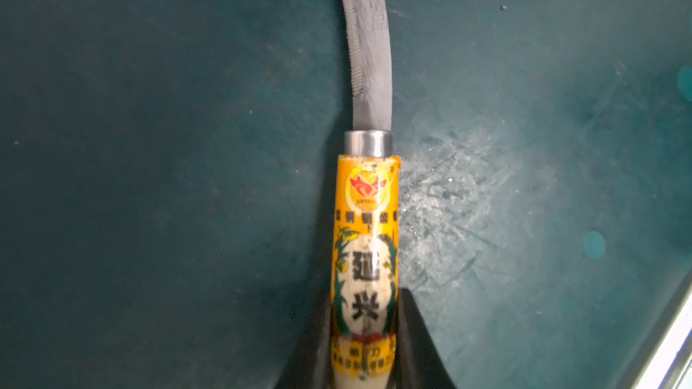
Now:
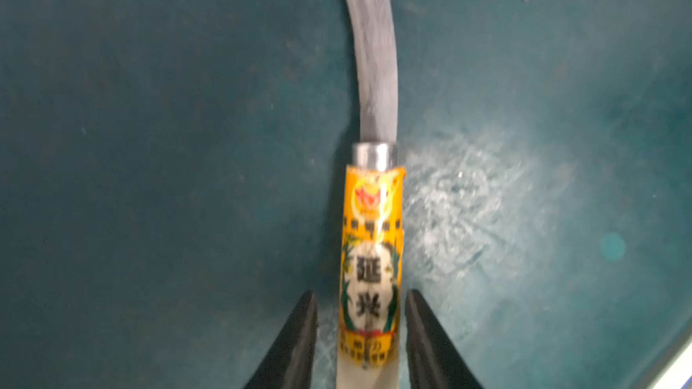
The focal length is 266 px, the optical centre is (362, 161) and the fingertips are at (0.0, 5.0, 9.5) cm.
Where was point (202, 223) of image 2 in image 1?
[167, 247]
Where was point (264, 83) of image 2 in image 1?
[241, 87]
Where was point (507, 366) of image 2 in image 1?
[505, 377]
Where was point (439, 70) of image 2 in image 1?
[425, 75]
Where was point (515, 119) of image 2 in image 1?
[499, 124]
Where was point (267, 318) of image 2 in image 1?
[248, 350]
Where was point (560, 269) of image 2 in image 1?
[549, 271]
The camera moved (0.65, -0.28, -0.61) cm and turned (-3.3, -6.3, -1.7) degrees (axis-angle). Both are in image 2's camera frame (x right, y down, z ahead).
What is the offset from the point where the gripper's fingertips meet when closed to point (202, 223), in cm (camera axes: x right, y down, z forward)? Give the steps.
Same point in image 1: (167, 247)
Lens distortion: small
With the camera's turn undone = (167, 247) rotated by (3.3, 6.3, 1.7) degrees = (209, 220)
Shift in x = 209 − 202 = 7 px, too small to triangulate
Depth by eye ≈ 10.3 cm
Right of the camera = (x − centre x) × depth / focal length = (202 − 362) × 10.3 / 266 = -6.2 cm
Down from the camera = (y − centre y) × depth / focal length = (223 − 161) × 10.3 / 266 = 2.4 cm
From the fingertips = (right, down, depth) − fingertips = (-6.2, 2.4, 10.3) − (0.0, 5.0, 9.5) = (-6.2, -2.6, 0.8) cm
Between the fingers? no
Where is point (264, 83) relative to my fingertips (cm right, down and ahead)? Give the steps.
Same point in image 1: (241, 87)
Lens distortion: small
With the camera's turn undone = (241, 87) rotated by (3.3, 6.3, 1.7) degrees = (275, 71)
Shift in y = 71 − 83 = -12 px
Pixels from centre = 71 − 161 = -90 px
Depth = (focal length × move down − pixels from centre × move ahead) / shift = (266 × (-0.28) − (-90) × (-0.61)) / (-12) = (-74.48 − 54.9) / (-12) = -129.38 / (-12) = 10.8 cm
Right of the camera ≈ -4.0 cm
Down from the camera ≈ -3.0 cm
From the fingertips = (right, down, depth) − fingertips = (-4.0, -3.0, 10.8) − (0.0, 5.0, 9.5) = (-4.0, -8.0, 1.3) cm
Between the fingers? no
